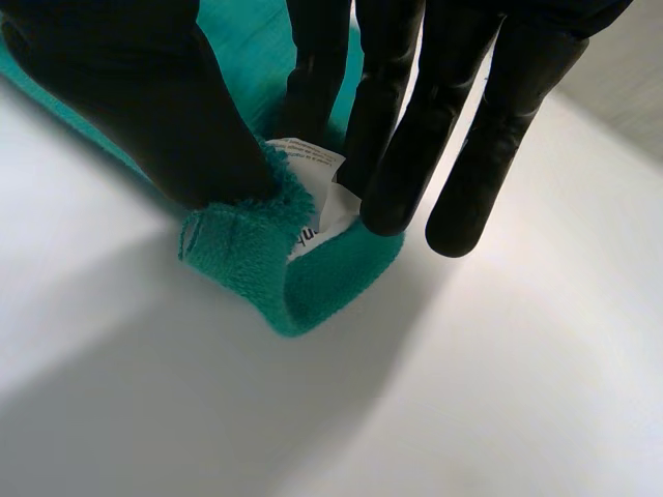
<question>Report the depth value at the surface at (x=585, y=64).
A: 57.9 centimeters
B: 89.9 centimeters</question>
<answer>A</answer>
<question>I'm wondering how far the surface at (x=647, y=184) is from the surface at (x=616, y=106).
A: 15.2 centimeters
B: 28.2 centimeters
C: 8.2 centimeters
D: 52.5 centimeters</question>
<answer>A</answer>
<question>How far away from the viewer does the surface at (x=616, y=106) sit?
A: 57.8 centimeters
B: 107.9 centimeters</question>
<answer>A</answer>
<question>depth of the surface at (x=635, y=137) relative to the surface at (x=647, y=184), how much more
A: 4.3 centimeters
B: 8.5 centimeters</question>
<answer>B</answer>
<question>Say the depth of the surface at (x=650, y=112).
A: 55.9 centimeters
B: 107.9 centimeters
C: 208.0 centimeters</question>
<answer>A</answer>
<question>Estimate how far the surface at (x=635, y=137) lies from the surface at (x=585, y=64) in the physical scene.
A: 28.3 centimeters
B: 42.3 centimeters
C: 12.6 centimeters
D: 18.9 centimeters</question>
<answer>C</answer>
